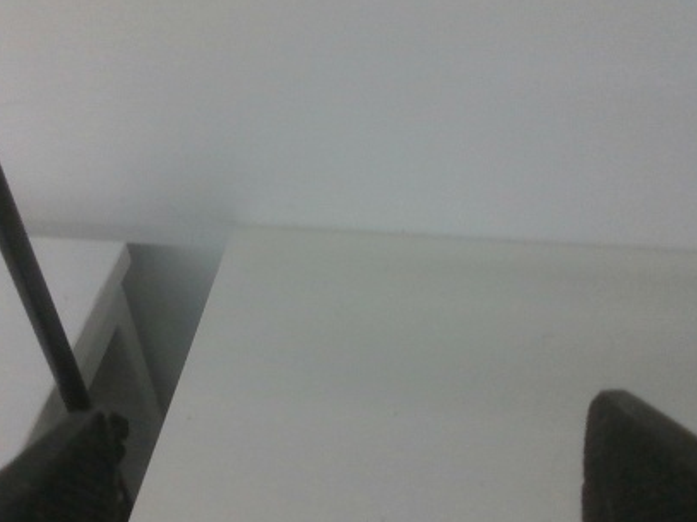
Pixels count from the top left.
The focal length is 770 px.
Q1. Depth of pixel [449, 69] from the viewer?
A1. Roughly 59.5 cm.

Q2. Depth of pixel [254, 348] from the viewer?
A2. Roughly 62.7 cm.

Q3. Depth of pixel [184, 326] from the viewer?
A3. Roughly 85.1 cm.

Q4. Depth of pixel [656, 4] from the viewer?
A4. Roughly 54.0 cm.

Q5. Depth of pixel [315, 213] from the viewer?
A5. Roughly 71.2 cm.

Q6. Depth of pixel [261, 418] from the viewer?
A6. Roughly 57.6 cm.

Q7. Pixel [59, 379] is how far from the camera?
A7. Close to 52.9 cm.

